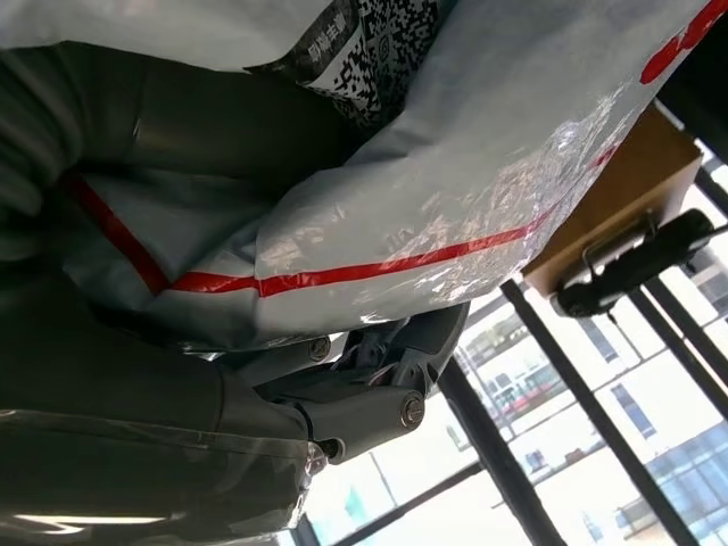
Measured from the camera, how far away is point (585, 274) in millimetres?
599

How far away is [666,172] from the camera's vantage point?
0.457 meters

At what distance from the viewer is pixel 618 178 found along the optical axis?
476 millimetres

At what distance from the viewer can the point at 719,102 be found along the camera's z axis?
13.38 inches

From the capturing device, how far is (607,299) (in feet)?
1.725
